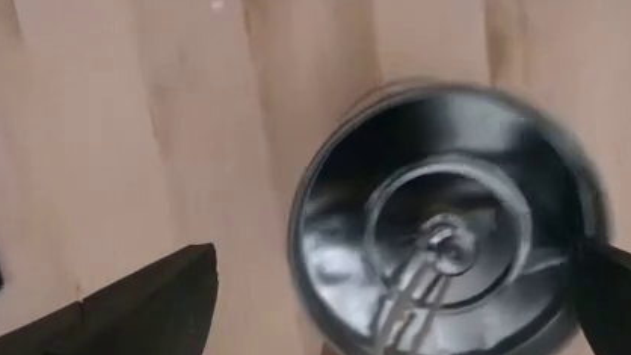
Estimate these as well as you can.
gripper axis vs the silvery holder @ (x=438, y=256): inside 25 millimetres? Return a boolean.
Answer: true
